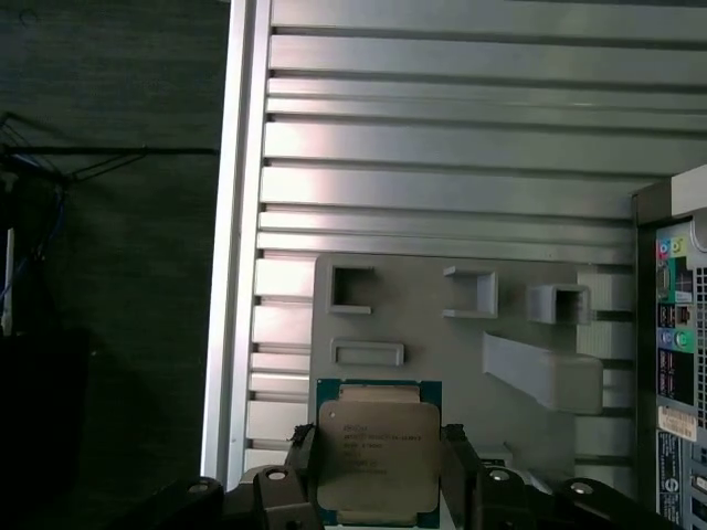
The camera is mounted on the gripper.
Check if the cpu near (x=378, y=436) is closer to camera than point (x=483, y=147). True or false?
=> True.
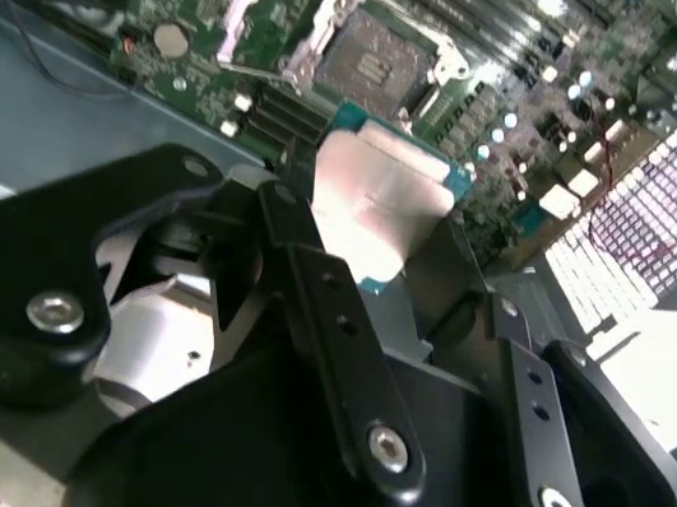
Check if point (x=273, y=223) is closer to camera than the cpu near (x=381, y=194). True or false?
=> True.
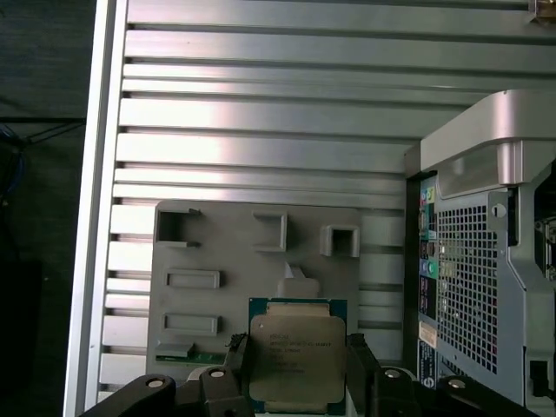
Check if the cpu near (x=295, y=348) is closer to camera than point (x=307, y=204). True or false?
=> True.
